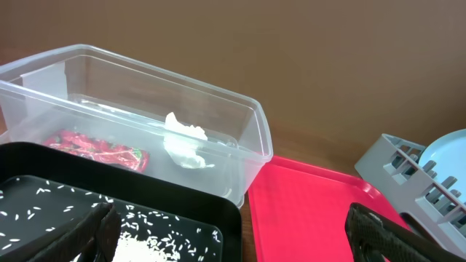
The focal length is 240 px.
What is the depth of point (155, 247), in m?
0.25
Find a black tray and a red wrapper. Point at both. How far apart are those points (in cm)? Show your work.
Black tray: at (57, 168), depth ≈ 26.7 cm
Red wrapper: at (71, 142), depth ≈ 29.7 cm
Difference in the image plane ≈ 2.9 cm
Depth difference = 29.7 − 26.7 = 3.0 cm
Total distance = √(difference in the image plane² + depth difference²) = √(2.9² + 3.0²) = 4.2 cm
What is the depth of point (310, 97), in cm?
61.9
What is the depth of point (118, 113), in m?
0.42
